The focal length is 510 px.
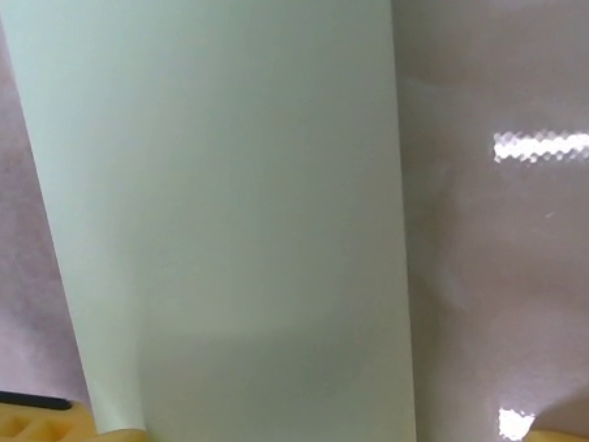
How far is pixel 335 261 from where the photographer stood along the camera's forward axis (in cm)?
7.9

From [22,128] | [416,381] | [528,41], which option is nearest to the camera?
[528,41]

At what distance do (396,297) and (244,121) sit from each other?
3.9 centimetres

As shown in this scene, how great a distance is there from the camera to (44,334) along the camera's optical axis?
0.681 feet

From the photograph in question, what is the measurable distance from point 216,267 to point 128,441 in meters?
0.034

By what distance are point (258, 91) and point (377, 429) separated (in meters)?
0.059

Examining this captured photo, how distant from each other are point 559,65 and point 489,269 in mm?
33

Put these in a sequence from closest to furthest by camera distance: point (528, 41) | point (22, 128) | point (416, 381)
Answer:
point (528, 41) < point (416, 381) < point (22, 128)

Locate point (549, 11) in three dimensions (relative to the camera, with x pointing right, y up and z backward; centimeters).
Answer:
(3.5, 2.9, -7.0)

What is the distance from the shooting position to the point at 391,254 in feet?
0.278

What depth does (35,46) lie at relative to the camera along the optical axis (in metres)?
0.085

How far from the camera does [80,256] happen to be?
0.092 metres

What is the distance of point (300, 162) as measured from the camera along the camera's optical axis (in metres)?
0.075

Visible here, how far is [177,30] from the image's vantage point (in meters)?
0.072

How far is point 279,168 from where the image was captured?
75mm

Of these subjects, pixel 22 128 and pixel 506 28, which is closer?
pixel 506 28

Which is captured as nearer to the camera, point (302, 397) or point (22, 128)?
point (302, 397)

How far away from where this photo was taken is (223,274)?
0.078m

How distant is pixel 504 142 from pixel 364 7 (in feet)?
0.096

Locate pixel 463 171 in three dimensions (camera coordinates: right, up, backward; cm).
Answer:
(2.8, 0.8, -8.3)

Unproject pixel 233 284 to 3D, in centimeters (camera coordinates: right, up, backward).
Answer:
(-0.9, -1.0, -7.8)
